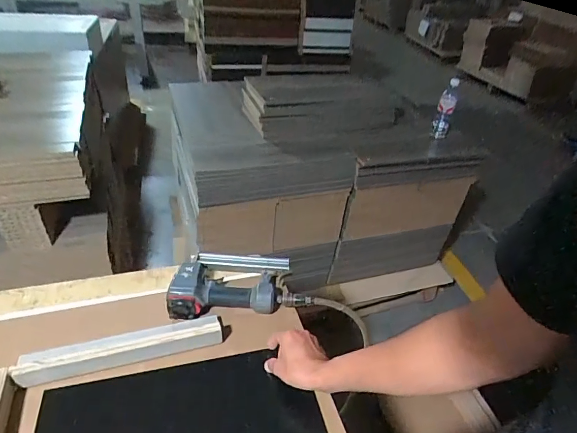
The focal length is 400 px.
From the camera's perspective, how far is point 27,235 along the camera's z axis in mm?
1174

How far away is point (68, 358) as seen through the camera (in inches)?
24.99

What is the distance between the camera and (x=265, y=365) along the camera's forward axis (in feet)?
2.179

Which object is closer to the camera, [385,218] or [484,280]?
[385,218]

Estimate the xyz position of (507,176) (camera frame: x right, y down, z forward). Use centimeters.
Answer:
(83.2, -15.1, 152.1)

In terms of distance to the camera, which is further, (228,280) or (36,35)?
(36,35)

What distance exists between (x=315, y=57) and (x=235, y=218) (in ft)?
3.154

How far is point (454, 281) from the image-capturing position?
68.67 inches

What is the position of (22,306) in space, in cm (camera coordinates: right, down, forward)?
(-50.8, 17.1, 76.4)

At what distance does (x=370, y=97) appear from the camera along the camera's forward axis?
4.935 ft

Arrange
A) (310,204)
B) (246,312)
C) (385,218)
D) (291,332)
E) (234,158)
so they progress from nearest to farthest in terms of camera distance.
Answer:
(291,332) < (246,312) < (234,158) < (310,204) < (385,218)

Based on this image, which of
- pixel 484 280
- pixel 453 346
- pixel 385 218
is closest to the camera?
pixel 453 346

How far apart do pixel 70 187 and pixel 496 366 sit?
1.115 m

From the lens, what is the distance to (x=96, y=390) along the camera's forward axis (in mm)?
632

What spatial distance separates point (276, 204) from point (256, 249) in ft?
0.756

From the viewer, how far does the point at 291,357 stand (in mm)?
590

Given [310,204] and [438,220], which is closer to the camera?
[310,204]

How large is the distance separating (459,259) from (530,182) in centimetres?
41.4

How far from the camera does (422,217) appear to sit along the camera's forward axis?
1.536 m

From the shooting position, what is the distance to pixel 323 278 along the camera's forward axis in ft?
5.264

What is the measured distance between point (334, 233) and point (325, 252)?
0.292 feet

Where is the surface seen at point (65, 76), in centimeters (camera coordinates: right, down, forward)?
(-77.4, -48.5, 139.1)

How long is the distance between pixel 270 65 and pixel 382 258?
105.3 centimetres
